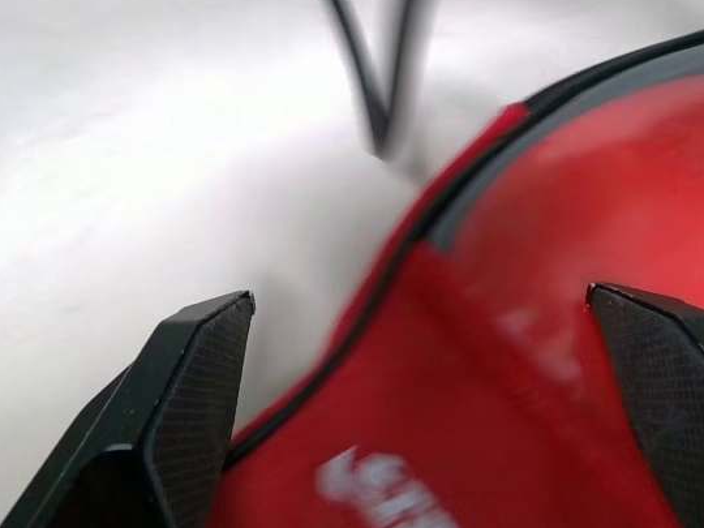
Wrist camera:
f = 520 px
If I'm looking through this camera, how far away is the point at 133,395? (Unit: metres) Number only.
0.065
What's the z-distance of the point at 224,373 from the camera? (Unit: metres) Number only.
0.083
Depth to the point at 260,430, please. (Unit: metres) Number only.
0.090
